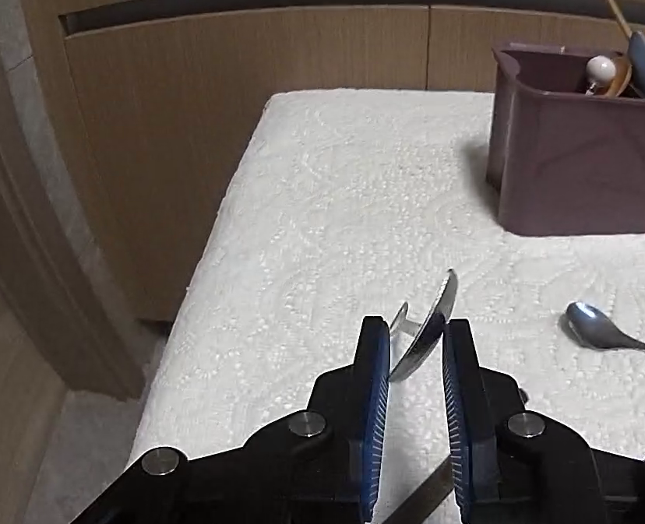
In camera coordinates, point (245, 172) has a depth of 0.38 m.
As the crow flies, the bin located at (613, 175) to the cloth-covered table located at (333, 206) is 0.19 m.
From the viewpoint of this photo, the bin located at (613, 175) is 0.25 m away.
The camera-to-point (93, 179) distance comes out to 0.63 m.
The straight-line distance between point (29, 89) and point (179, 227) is 0.29 m.
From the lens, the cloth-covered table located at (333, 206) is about 0.33 m away.
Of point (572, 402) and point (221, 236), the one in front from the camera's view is point (572, 402).
